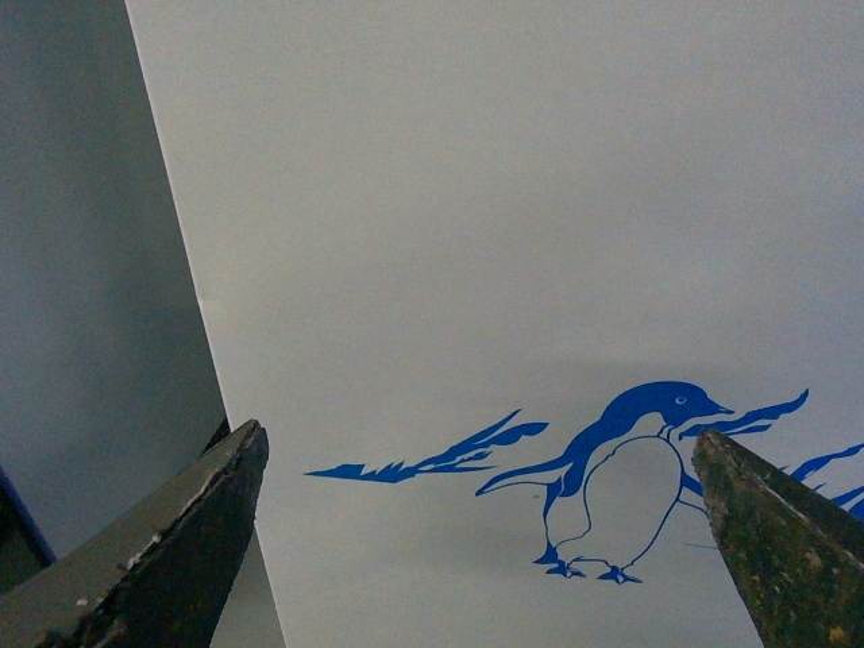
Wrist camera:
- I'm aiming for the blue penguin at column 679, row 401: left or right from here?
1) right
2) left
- 1)
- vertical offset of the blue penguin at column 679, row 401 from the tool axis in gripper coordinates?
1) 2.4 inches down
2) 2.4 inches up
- 1)
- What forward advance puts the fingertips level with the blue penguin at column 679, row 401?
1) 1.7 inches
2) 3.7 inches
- 2)
